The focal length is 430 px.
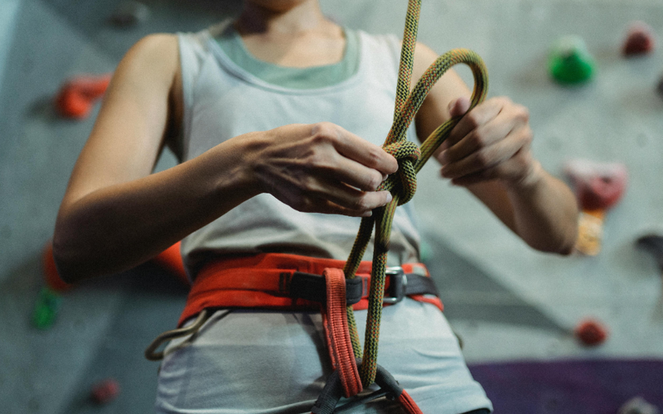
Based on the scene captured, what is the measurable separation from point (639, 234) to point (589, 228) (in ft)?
0.45

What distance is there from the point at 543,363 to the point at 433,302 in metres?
0.70

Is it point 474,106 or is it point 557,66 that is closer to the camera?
point 474,106

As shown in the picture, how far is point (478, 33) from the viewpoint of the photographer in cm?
117

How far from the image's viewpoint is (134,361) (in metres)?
1.01

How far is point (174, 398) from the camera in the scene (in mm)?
422

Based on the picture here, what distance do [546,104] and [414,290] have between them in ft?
2.94

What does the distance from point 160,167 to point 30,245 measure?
1.16ft

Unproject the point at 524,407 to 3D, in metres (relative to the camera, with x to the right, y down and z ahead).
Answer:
(0.43, 0.45, 0.97)

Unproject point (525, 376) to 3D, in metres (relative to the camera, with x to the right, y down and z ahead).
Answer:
(0.45, 0.39, 1.01)

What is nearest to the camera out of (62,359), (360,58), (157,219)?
(157,219)

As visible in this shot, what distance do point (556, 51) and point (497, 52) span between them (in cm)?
15

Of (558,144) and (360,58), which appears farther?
(558,144)

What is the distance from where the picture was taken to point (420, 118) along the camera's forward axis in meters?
0.63

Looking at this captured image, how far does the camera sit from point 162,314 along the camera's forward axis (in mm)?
1039

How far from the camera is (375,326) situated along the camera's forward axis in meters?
0.39

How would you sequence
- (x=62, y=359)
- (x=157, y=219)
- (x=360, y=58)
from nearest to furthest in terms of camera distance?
1. (x=157, y=219)
2. (x=360, y=58)
3. (x=62, y=359)

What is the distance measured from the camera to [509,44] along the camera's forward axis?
116cm

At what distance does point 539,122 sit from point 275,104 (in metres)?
0.87

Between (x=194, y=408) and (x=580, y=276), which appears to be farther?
(x=580, y=276)

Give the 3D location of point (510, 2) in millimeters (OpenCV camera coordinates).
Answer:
(480, -549, 1168)

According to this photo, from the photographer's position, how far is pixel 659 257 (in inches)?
41.5

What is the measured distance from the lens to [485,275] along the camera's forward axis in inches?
42.9
